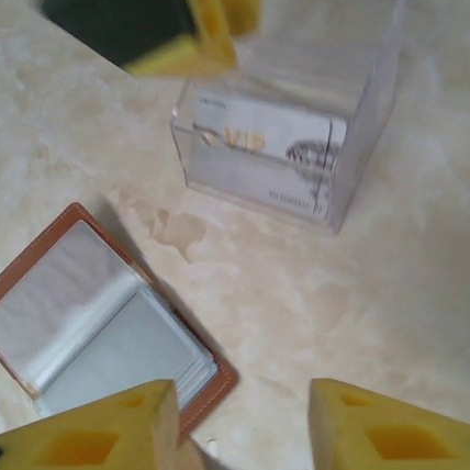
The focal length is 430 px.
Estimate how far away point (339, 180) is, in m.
0.238
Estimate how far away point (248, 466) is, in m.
0.220
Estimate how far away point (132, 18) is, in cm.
13.7
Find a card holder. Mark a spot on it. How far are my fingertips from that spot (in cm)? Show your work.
Where the fingertips would meet: at (244, 399), depth: about 9.3 cm
Card holder: at (74, 319), depth: about 26.4 cm
Ahead = object depth - fingertip depth = 26.4 - 9.3 = 17.1 cm
Right of the fingertips: about -10.4 cm
Down from the fingertips: about 1.5 cm
Distance = sqrt(ahead^2 + right^2 + down^2) = sqrt(17.1^2 + (-10.4)^2 + 1.5^2) = 20.1 cm
